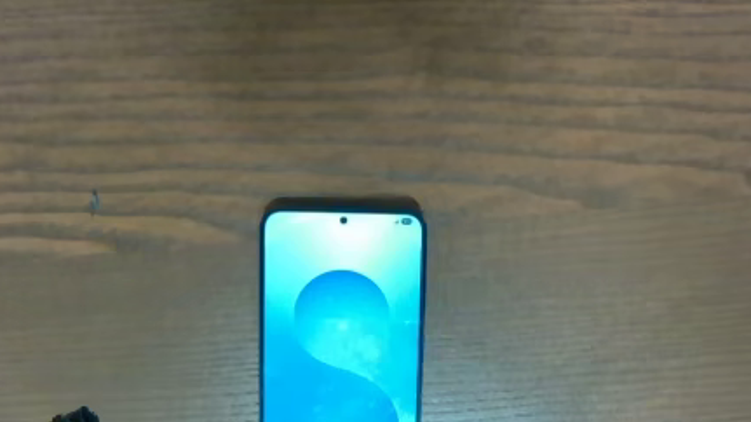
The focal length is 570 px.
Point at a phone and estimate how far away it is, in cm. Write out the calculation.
Position in the image: (342, 246)
Opposite edges: (260, 365), (420, 368)
Size in pixels = √((420 - 260)² + (368 - 365)²) = 160 px
Actual size ≈ 7.4 cm
Depth = focal length × actual size / size in pixels = 570 × 7.4 / 160 = 26.4 cm
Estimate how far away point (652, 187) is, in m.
0.265
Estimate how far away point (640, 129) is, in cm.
26.2
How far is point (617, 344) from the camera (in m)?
0.272
